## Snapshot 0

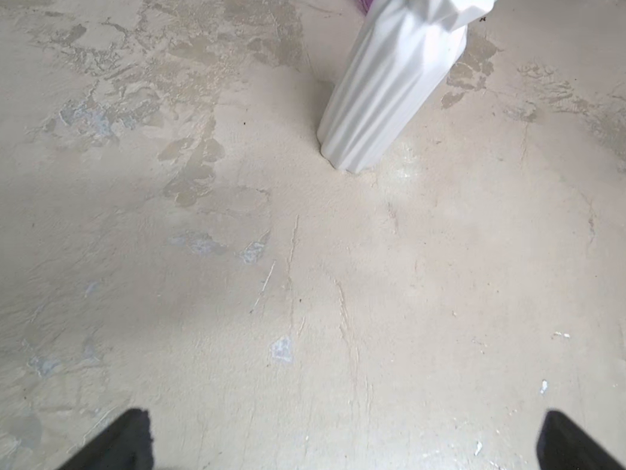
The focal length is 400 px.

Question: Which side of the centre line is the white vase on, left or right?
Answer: Right.

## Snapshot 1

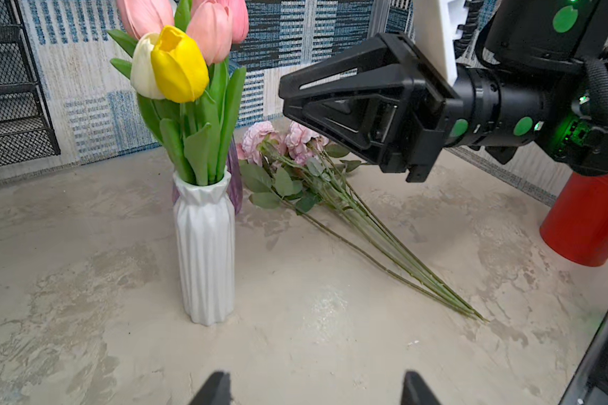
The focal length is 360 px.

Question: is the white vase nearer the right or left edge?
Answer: Left.

